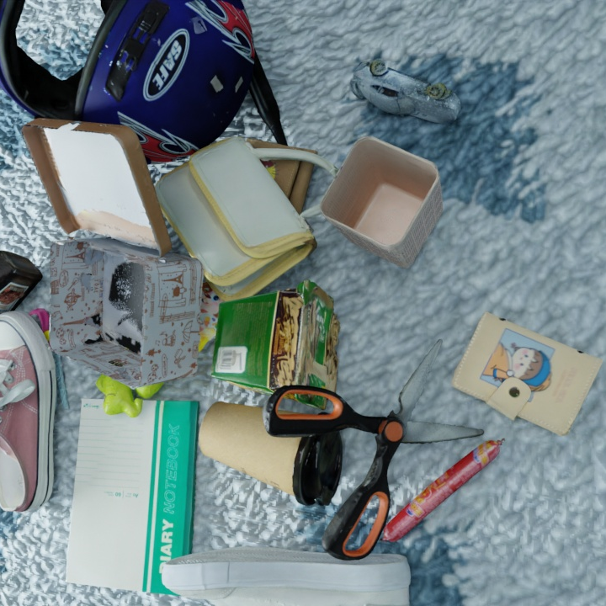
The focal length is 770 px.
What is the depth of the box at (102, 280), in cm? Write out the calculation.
Edge pixels: (102, 124), (136, 386)
True size across the view ≈ 27.1 cm
Size in pixels = √((136 - 102)² + (386 - 124)²) = 264 px
Distance from the camera = focal length × true size / size in pixels = 770 × 27.1 / 264 = 79.0 cm
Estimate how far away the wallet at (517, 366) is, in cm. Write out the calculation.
Edge pixels: (464, 352), (584, 401)
True size across the view ≈ 12.4 cm
Size in pixels = √((584 - 464)² + (401 - 352)²) = 130 px
Distance from the camera = focal length × true size / size in pixels = 770 × 12.4 / 130 = 73.4 cm
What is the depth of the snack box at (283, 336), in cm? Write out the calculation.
Edge pixels: (215, 337), (338, 336)
True size across the view ≈ 12.6 cm
Size in pixels = √((338 - 215)² + (337 - 336)²) = 123 px
Distance from the camera = focal length × true size / size in pixels = 770 × 12.6 / 123 = 78.9 cm
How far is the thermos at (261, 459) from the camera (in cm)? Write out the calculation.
Edge pixels: (199, 430), (340, 476)
True size across the view ≈ 15.1 cm
Size in pixels = √((340 - 199)² + (476 - 430)²) = 148 px
Distance from the camera = focal length × true size / size in pixels = 770 × 15.1 / 148 = 78.6 cm
